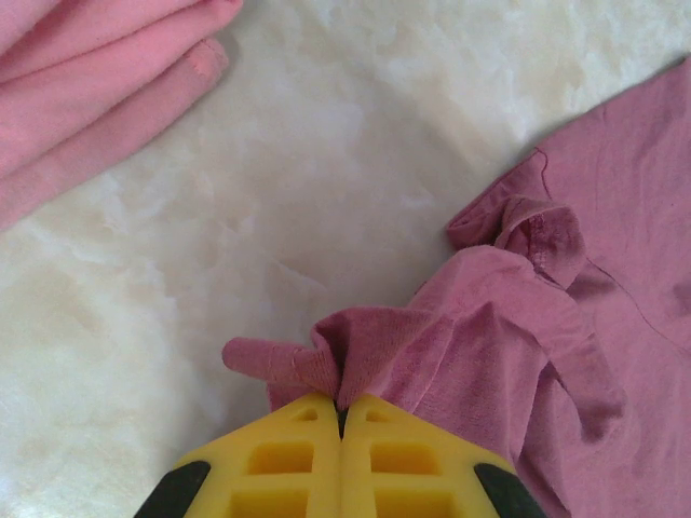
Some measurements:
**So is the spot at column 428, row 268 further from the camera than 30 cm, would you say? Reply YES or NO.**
NO.

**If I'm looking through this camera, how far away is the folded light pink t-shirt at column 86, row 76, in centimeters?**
About 12.2 cm.

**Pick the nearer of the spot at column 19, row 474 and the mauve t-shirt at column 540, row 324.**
The spot at column 19, row 474.

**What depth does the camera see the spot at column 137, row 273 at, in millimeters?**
About 150 mm.

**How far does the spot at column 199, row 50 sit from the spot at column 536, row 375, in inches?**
About 7.8 in.

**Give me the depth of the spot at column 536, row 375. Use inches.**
About 8.0 in.

